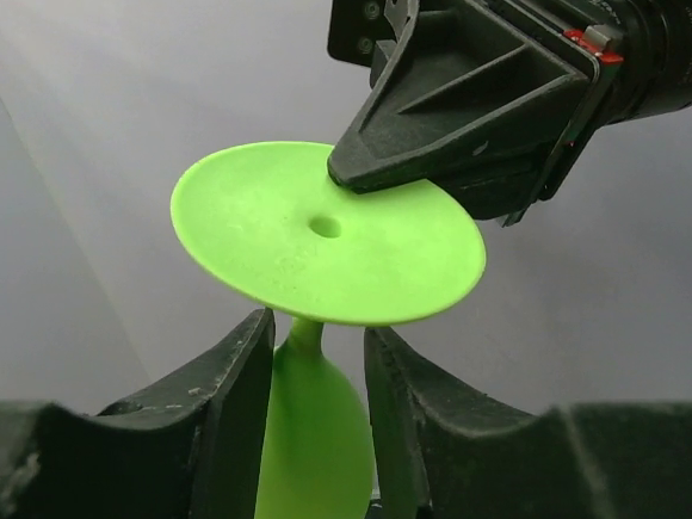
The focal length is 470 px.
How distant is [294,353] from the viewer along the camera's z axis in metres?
0.139

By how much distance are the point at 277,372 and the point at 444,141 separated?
8.3 cm

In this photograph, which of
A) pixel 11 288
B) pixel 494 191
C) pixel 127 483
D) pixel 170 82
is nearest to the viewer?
pixel 127 483

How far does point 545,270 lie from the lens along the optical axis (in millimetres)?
576

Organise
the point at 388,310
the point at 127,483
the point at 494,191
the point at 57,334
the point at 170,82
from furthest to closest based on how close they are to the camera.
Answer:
the point at 57,334 → the point at 170,82 → the point at 494,191 → the point at 388,310 → the point at 127,483

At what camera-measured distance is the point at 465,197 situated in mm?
159

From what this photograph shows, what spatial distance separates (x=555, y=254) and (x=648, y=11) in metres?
0.407

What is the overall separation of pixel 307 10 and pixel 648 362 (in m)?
0.590

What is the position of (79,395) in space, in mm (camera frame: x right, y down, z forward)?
(-397, 203, 669)

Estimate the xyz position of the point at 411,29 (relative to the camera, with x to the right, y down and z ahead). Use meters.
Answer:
(0.022, -0.079, 0.162)

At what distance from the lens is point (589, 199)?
534mm

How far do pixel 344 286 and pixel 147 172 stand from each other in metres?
0.600

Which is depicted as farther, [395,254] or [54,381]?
[54,381]

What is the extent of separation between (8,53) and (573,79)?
2.366 ft

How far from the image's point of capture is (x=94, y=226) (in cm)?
68.3

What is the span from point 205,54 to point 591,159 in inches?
17.66

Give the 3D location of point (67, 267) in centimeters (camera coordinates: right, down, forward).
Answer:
(-42.6, 1.3, 69.0)

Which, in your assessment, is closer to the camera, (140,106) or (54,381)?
(140,106)

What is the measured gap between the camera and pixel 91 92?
592 mm

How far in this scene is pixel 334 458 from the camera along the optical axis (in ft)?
0.462

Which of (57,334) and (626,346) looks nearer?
(626,346)

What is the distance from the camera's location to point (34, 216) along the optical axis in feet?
2.144

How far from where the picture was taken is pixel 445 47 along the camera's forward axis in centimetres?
17.1
